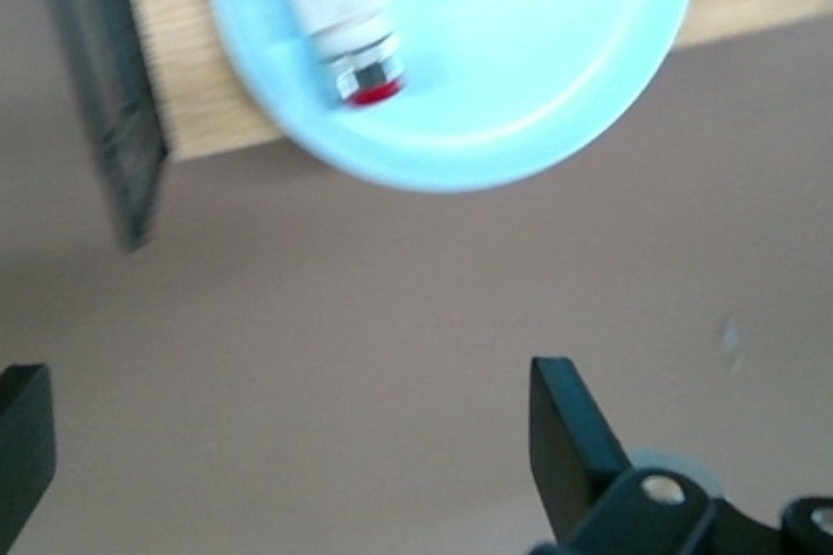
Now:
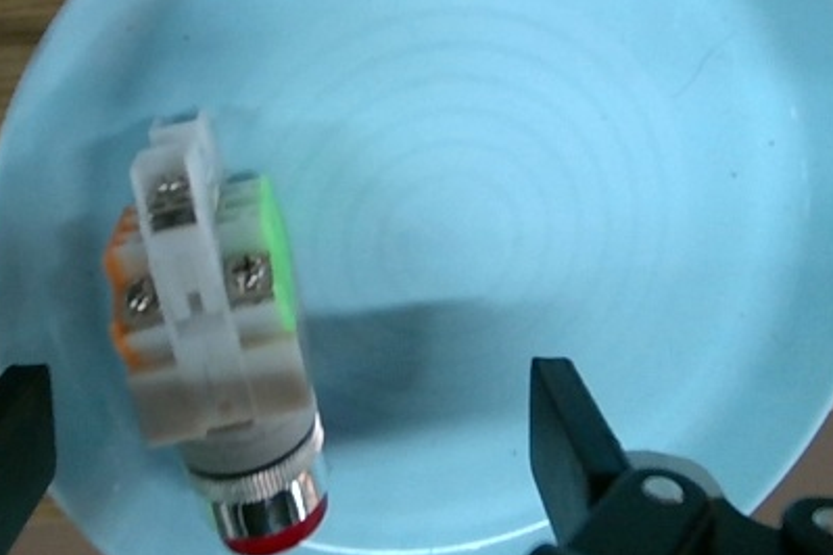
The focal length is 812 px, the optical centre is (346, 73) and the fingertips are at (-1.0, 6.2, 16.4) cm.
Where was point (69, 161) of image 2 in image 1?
out of view
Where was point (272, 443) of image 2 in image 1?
[369, 33]
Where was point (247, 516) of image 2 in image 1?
[358, 77]
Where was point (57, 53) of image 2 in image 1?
out of view
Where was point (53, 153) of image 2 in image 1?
out of view
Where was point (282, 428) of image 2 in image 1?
[373, 24]
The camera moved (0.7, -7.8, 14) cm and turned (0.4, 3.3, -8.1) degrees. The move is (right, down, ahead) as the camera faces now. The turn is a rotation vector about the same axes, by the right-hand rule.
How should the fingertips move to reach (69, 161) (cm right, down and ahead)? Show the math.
Match in image 1: out of view, so can't triangulate
Depth: about 15.5 cm
Right of the camera = (x - centre x) * depth / focal length = (69 - 346) * 15.5 / 812 = -5.3 cm
Down from the camera = (y - centre y) * depth / focal length = (161 - 73) * 15.5 / 812 = 1.7 cm
Offset = (right, down, depth) - fingertips = (-5.3, 1.7, 15.5) - (-1.0, 6.2, 16.4) = (-4.3, -4.5, -0.9) cm
Between the fingers? no
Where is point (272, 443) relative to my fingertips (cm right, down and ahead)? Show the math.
Match in image 1: (369, 33)
Lens distortion: small
Without the rotation = (369, 33) rotated by (-0.4, -3.3, 8.1) degrees = (327, 39)
Shift in y = 39 - 443 = -404 px
Pixels from centre = 39 - 73 = -34 px
Depth = (focal length * move down - pixels from centre * move ahead) / shift = (812 * (-7.8) - (-34) * 14) / (-404) = (-6333.6 - (-476)) / (-404) = -5857.6 / (-404) = 14.5 cm
Right of the camera = (x - centre x) * depth / focal length = (272 - 346) * 14.5 / 812 = -1.3 cm
Down from the camera = (y - centre y) * depth / focal length = (443 - 73) * 14.5 / 812 = 6.6 cm
Offset = (right, down, depth) - fingertips = (-1.3, 6.6, 14.5) - (-1.0, 6.2, 16.4) = (-0.3, 0.4, -1.9) cm
Between the fingers? yes
